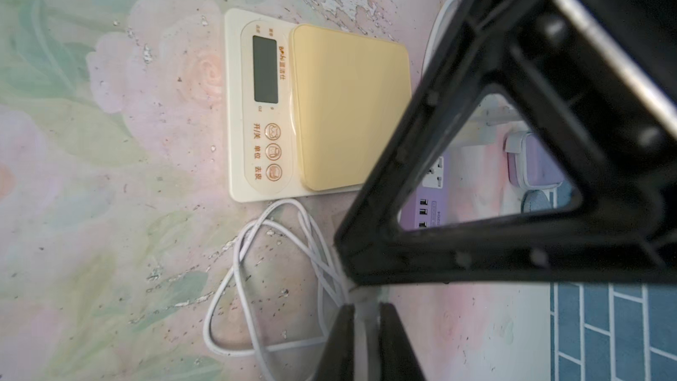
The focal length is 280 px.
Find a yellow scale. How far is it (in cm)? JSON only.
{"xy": [345, 105], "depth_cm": 25.7}
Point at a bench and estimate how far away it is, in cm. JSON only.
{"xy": [60, 153], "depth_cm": 17.0}
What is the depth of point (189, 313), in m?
0.204
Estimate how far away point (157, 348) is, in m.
0.192
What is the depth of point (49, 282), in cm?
16.5
